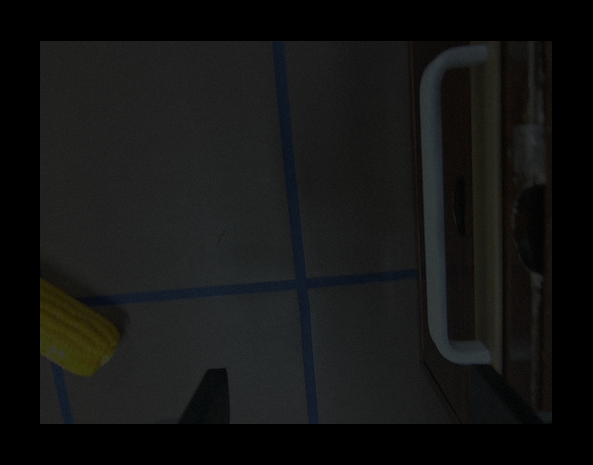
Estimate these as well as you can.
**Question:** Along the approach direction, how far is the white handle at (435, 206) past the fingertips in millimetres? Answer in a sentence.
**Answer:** Ignoring sideways offset, the white handle at (435, 206) is ahead of the fingertips along the gripper's pointing direction by 53 mm.

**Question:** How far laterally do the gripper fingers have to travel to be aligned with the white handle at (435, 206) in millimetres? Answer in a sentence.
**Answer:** Seen from the wrist camera, the white handle at (435, 206) is offset from the fingertips by 49 mm right.

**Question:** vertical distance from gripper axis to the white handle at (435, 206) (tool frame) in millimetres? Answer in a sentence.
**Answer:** In gripper coordinates, the vertical delta from the gripper's pointing axis to the white handle at (435, 206) is 66 mm up.

